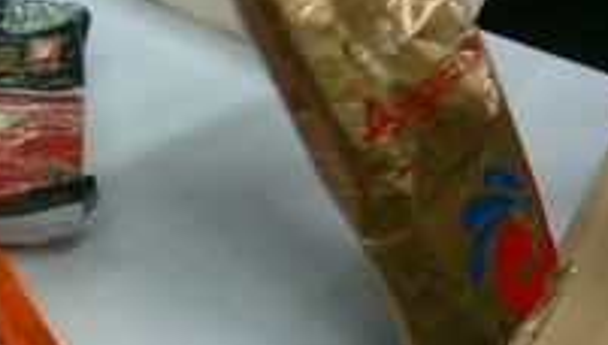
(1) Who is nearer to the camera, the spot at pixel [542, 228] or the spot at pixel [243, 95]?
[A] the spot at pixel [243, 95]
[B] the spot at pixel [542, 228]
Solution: [B]
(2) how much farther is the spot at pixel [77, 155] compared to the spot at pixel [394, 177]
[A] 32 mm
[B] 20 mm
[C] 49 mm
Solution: [C]
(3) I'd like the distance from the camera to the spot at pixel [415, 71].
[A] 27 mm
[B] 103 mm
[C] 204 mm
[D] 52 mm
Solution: [C]
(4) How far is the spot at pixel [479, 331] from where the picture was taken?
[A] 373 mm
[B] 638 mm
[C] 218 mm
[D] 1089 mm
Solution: [C]
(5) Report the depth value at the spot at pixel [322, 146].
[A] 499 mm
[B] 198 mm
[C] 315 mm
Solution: [B]
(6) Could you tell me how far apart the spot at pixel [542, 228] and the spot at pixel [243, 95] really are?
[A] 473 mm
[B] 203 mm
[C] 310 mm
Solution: [B]
